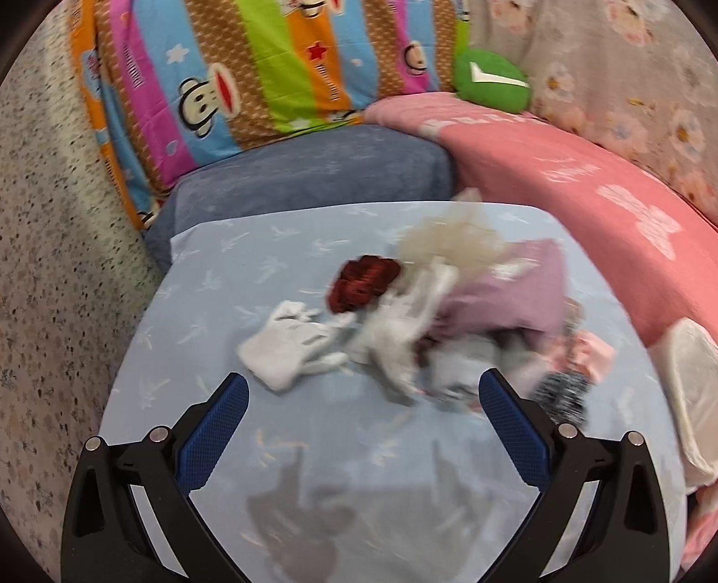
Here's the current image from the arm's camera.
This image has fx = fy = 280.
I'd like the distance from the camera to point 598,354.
Roughly 19.6 cm from the viewpoint.

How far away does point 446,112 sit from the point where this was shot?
It's about 74.1 cm away.

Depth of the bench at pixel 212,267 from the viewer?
Maybe 37.1 cm.

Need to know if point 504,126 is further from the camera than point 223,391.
Yes.

